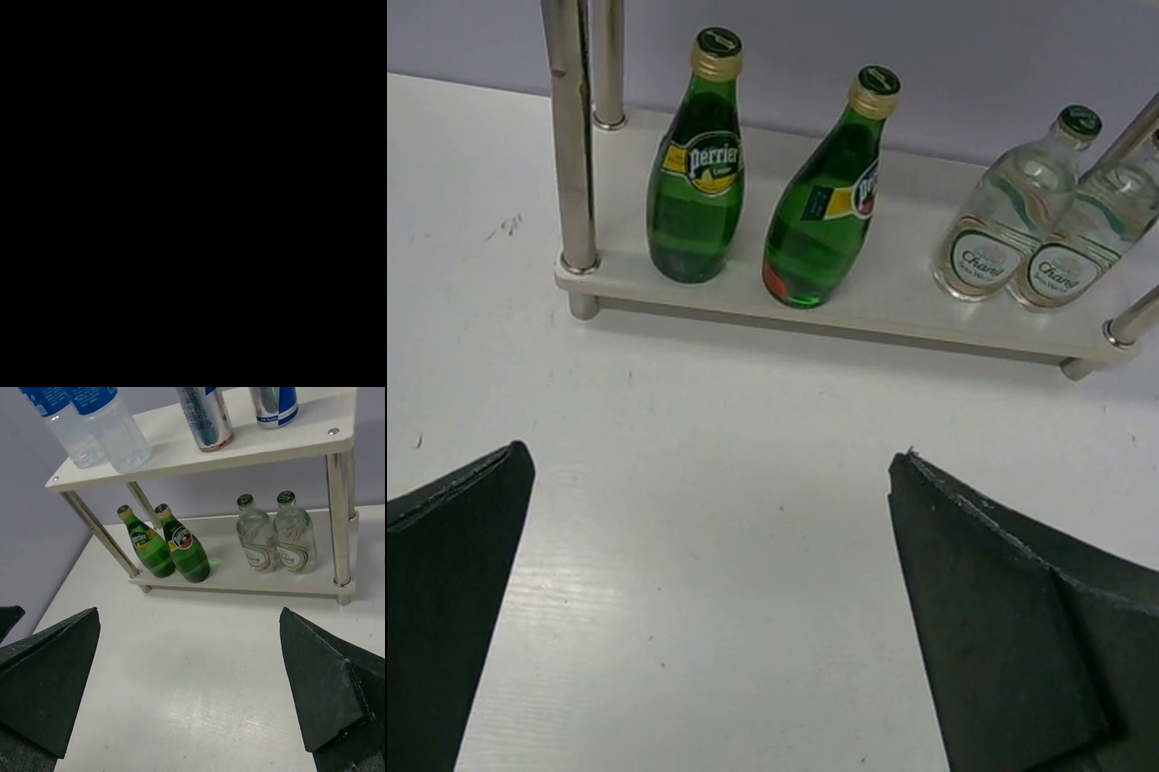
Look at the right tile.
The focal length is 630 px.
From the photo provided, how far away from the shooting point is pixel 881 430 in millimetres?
543

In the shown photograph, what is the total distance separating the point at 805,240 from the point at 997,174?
0.479ft

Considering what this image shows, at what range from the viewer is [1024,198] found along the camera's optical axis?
1.438 ft

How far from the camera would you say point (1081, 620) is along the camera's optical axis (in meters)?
0.069

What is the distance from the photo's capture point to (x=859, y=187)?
1.317 feet

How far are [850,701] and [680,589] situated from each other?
142 millimetres

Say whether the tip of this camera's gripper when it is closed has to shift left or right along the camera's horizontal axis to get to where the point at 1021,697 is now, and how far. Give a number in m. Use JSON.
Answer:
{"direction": "right", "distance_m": 0.048}

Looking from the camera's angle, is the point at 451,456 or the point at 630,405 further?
the point at 630,405

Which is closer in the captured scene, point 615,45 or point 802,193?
point 802,193

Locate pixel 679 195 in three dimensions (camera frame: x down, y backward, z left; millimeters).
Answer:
(-126, -413, 62)

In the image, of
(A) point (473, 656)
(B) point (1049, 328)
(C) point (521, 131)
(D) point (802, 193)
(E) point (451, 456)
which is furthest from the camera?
(C) point (521, 131)

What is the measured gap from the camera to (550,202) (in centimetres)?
57.6

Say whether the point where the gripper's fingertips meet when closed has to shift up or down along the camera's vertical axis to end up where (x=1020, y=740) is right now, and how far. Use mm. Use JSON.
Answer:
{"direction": "down", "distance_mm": 28}

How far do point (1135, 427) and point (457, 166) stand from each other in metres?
0.680

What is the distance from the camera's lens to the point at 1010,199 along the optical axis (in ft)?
1.459

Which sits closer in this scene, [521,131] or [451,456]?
[451,456]

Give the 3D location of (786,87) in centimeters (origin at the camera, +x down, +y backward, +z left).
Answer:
(-30.1, -63.6, -1.3)

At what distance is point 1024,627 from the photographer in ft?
0.269

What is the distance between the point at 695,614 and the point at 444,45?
0.577 m

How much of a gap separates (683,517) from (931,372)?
0.860 feet

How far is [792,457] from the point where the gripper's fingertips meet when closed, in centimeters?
36.8

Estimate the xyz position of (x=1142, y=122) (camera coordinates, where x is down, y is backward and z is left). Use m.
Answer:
(-0.218, -0.538, -0.306)

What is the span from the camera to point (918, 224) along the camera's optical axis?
0.571 meters

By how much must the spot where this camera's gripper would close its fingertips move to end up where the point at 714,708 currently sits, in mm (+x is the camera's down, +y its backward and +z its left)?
(198, -269, 24)

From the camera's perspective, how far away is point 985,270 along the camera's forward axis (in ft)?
1.628

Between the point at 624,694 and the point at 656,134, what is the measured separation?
45.7cm

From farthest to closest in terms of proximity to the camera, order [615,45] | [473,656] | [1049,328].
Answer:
1. [1049,328]
2. [615,45]
3. [473,656]
